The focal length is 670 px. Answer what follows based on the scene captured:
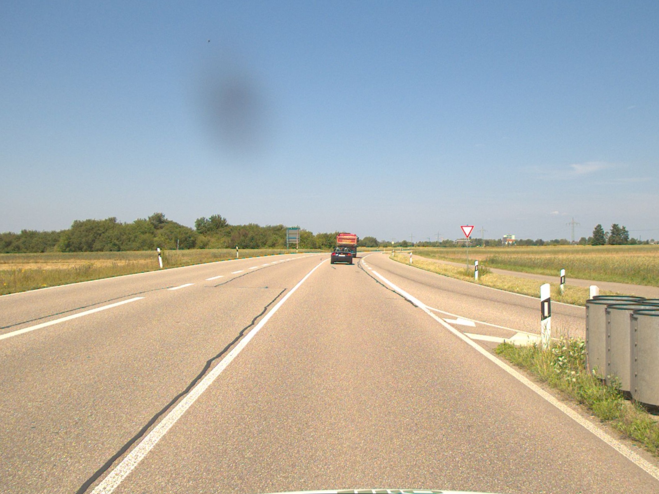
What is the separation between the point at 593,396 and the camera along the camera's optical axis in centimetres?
628

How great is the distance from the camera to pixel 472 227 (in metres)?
40.0

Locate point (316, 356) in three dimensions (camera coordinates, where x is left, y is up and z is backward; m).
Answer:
(0.17, -1.43, -9.16)

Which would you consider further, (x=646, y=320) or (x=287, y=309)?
(x=287, y=309)

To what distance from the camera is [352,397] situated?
22.1 feet

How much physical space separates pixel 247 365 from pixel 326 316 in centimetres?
578

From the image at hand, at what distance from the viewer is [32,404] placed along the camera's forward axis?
6427 mm

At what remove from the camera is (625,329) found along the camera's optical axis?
6.67 m

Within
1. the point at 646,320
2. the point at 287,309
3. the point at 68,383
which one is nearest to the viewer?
the point at 646,320

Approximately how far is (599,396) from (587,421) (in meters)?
0.54

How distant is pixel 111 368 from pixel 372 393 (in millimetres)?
3328

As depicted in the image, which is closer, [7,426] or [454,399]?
[7,426]

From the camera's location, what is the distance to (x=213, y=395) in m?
6.74

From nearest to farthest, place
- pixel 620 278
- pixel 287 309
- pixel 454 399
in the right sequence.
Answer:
pixel 454 399
pixel 287 309
pixel 620 278

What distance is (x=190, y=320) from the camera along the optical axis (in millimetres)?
13107

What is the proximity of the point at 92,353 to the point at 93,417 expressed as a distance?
3520 millimetres

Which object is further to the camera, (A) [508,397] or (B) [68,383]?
(B) [68,383]

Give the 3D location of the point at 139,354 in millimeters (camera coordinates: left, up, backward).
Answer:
(2597, -1394, -9189)

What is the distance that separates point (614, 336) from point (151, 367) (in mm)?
5407

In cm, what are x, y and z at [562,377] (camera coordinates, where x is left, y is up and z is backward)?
(-261, -139, -737)

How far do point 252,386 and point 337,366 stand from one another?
1.54m

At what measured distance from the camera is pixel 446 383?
7402 millimetres

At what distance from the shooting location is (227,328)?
11.9 metres
